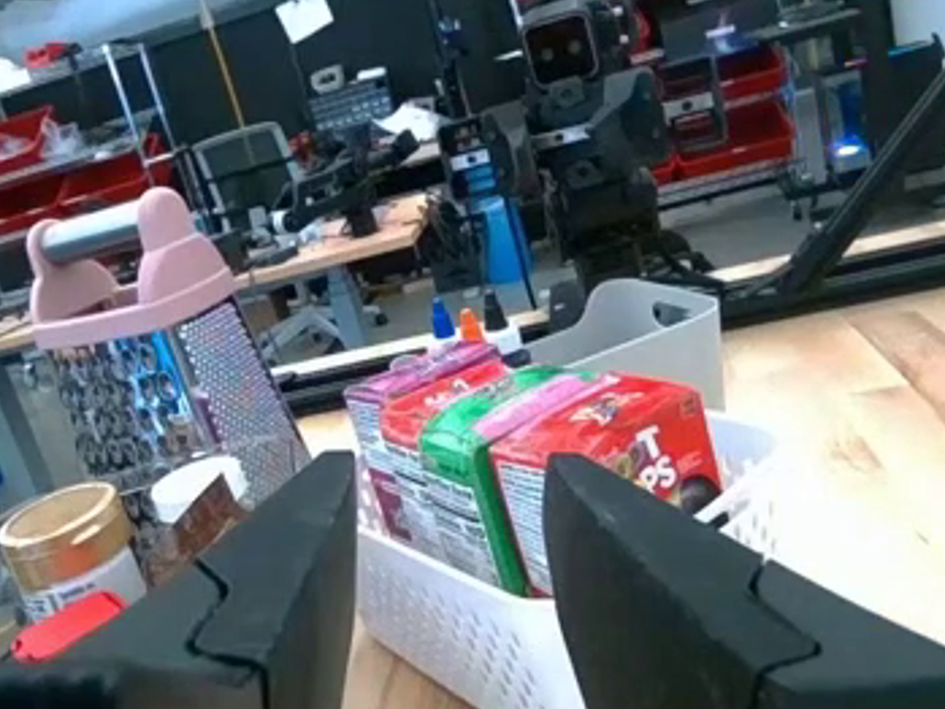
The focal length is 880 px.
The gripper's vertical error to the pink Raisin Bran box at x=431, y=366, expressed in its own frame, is 0.101 m down.
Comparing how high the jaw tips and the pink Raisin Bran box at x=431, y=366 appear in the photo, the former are lower.
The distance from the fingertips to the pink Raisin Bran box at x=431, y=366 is 0.323 m.
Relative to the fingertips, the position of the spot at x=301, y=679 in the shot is lower.
